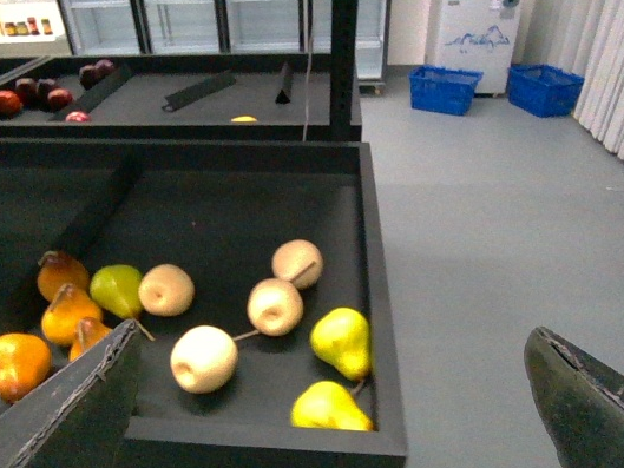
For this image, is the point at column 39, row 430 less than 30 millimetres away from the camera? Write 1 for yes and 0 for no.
0
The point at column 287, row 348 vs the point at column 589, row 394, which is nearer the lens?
The point at column 589, row 394
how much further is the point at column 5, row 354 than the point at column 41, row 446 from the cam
474 millimetres
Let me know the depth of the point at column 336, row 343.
577 millimetres
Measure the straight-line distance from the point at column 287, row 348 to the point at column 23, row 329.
379 millimetres
